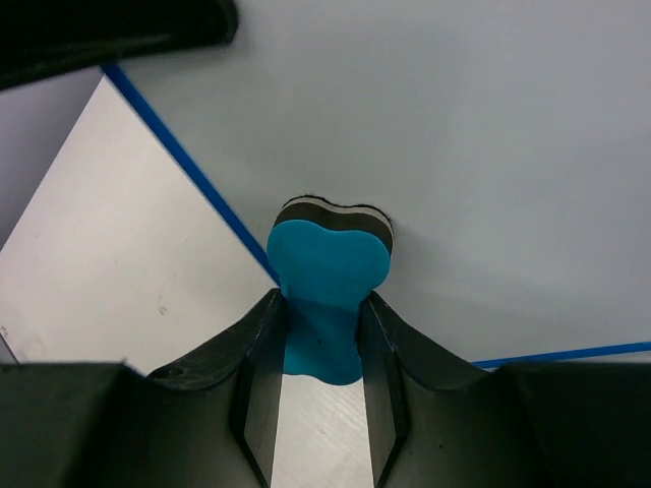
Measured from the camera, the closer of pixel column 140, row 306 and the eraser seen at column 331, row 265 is the eraser seen at column 331, row 265.
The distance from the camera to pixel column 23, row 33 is 9.9 centimeters.
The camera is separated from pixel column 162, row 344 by 31.3 centimeters.
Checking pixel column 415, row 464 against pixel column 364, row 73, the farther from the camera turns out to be pixel column 364, row 73.
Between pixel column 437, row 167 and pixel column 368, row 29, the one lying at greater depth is pixel column 437, row 167.
